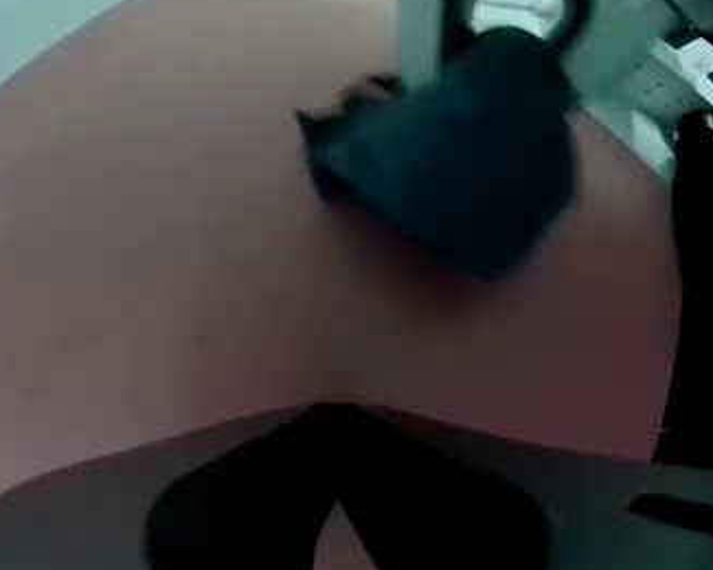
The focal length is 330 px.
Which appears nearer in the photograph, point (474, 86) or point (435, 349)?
point (474, 86)

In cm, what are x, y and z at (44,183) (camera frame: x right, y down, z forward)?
(-12.9, -4.0, 10.0)

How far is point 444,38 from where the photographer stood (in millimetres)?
100

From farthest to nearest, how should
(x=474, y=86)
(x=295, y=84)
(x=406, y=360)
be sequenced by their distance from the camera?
(x=295, y=84) > (x=406, y=360) > (x=474, y=86)

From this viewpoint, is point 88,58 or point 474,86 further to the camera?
point 88,58

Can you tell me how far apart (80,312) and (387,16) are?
0.227 m

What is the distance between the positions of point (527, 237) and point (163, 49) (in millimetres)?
189

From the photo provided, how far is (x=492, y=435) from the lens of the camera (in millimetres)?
128

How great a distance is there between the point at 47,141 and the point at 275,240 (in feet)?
0.391

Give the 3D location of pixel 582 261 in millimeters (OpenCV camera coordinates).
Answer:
(109, -9, 144)

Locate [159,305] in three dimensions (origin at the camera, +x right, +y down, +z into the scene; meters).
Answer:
(-0.066, 0.008, 0.100)

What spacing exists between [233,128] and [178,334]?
0.086 meters

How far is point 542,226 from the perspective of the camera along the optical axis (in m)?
0.098

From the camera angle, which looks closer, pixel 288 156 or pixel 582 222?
pixel 288 156

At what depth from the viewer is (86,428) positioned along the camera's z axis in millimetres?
85

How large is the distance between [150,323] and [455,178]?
10.6 cm

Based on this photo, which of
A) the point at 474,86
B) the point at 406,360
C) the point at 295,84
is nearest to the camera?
the point at 474,86

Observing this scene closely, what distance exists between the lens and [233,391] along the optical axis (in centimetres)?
9.9

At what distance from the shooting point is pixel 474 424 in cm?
12.6

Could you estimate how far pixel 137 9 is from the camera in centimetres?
13.4

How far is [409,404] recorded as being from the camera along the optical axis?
11.6 centimetres

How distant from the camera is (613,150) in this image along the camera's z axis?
178mm

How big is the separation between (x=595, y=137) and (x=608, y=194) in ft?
0.148
